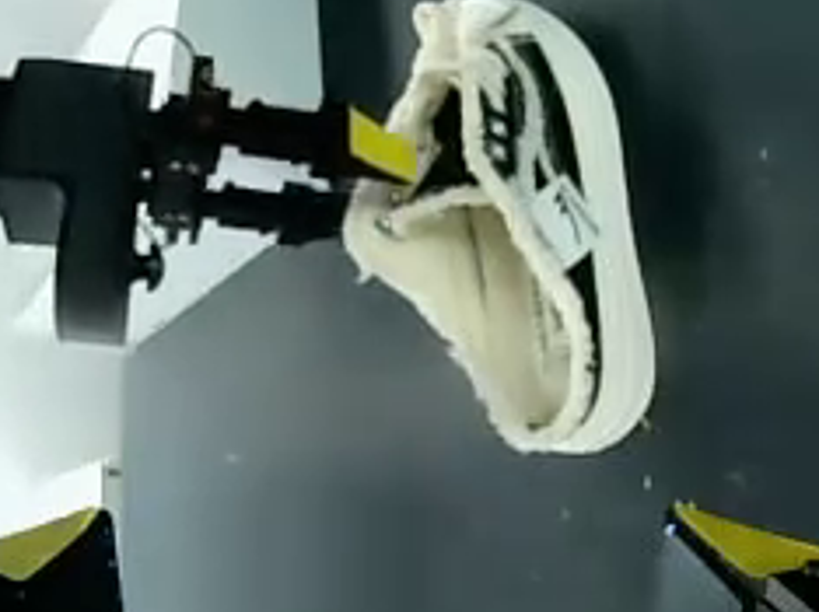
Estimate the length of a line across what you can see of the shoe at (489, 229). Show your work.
Physical size ≈ 13.1 cm
Edge pixels: (351, 253), (627, 207)
Size in pixels = sqrt((627 - 351)^2 + (253 - 207)^2) = 280 px
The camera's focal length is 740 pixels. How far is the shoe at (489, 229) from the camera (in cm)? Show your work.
Distance from the camera = focal length * physical size / size in pixels = 740 * 13.1 / 280 = 34.6 cm
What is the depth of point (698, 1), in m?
0.34
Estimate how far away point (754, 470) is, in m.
0.27
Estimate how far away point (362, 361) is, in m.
0.48
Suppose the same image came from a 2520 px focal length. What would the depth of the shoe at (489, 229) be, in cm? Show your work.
Distance from the camera = focal length * physical size / size in pixels = 2520 * 13.1 / 280 = 117.9 cm
